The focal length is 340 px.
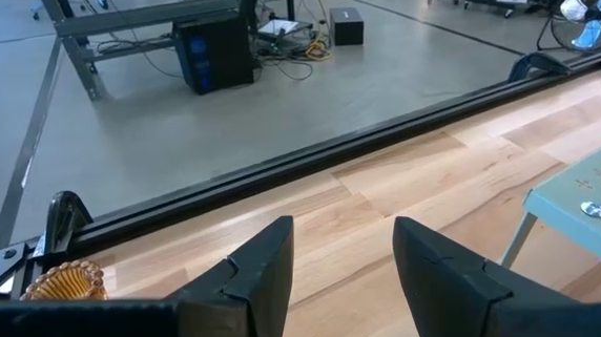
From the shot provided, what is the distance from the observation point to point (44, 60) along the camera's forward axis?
3.240 metres

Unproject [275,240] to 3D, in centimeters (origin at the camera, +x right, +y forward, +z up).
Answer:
(-0.6, 8.6, -1.8)

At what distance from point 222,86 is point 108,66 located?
47.31 inches

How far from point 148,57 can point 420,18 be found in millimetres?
2850

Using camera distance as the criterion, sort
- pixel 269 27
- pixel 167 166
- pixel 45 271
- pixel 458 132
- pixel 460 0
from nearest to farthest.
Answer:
pixel 45 271 → pixel 458 132 → pixel 167 166 → pixel 269 27 → pixel 460 0

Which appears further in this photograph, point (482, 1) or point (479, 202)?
point (482, 1)

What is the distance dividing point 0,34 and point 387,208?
4.656m

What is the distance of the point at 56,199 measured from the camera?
12.62 inches

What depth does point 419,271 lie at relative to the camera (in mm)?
84

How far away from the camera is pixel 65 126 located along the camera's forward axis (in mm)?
2262

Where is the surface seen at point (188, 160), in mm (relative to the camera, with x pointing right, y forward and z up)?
(-616, 1907, 46)

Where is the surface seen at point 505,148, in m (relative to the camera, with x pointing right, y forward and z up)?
(0.253, 0.408, 0.025)

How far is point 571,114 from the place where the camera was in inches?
18.11

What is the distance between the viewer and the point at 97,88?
2668 millimetres

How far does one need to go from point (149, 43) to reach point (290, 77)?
41.35 inches

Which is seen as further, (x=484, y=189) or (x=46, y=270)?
(x=484, y=189)

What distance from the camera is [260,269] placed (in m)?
0.070

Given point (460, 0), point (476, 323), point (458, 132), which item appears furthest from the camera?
point (460, 0)

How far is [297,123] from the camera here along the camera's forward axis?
2150 millimetres

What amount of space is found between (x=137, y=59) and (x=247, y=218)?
3.249m

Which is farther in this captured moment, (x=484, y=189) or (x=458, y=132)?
(x=458, y=132)

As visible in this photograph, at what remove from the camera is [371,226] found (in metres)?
0.324

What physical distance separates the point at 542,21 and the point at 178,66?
3.678 metres
